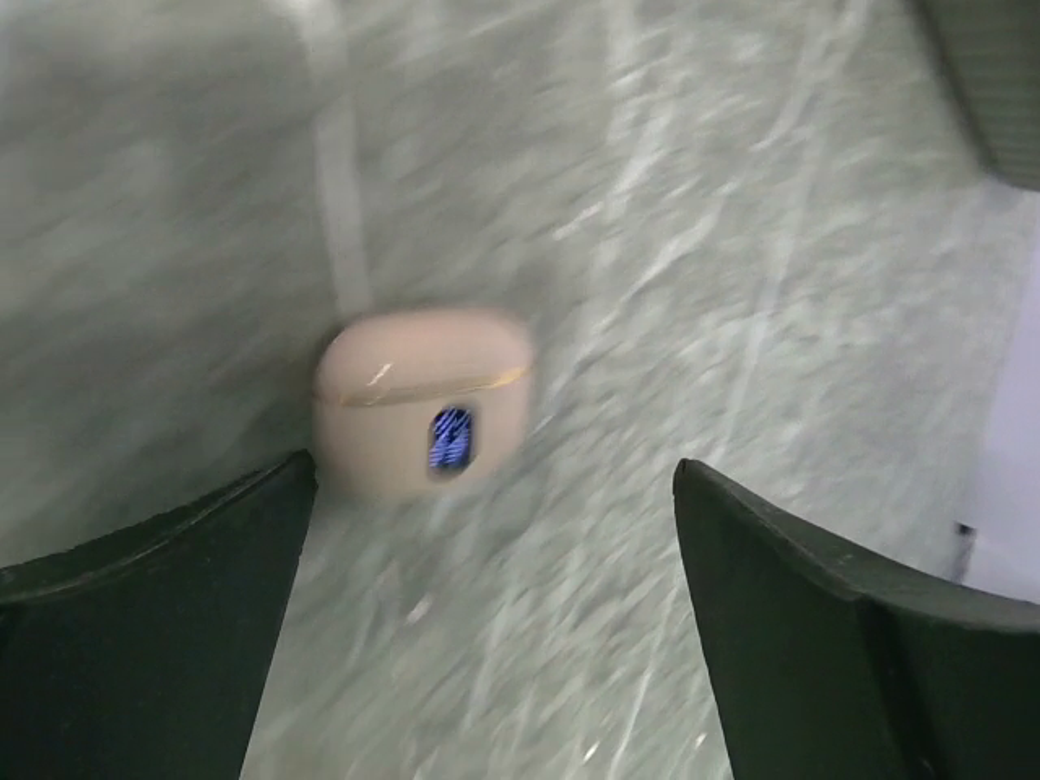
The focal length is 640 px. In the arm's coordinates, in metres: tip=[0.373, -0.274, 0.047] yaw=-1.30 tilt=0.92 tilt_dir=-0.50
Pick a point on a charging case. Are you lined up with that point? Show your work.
Charging case: pixel (420, 390)
Where the gripper would land if lowered straight down: (471, 459)
Offset right in the image ≈ -0.013 m
Offset up in the image ≈ 0.019 m
Image right, in the arm's axes = (cos(yaw), sin(yaw)) = (cos(-1.30), sin(-1.30)) = (0.267, -0.964)
Image up, in the arm's axes = (-sin(yaw), cos(yaw)) = (0.964, 0.267)
Move = offset right × image right + offset up × image up = -0.013 × (0.267, -0.964) + 0.019 × (0.964, 0.267) = (0.015, 0.018) m
Target = tip + move = (0.373, -0.274) + (0.015, 0.018) = (0.388, -0.256) m
Length of the move = √(0.015² + 0.018²) = 0.023 m
Lined up (within 0.02 m)? 0.023 ≥ 0.02, so no
